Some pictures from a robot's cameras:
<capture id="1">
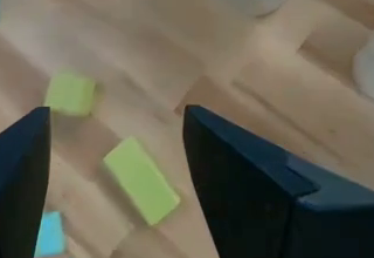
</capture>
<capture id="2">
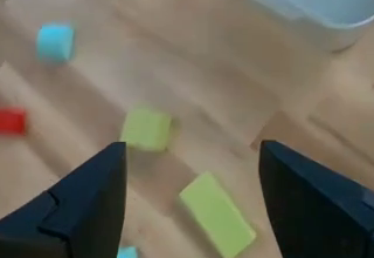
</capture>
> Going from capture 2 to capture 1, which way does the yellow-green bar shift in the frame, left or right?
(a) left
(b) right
a
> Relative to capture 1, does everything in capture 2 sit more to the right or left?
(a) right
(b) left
a
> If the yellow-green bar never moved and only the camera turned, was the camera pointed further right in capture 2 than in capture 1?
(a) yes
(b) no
b
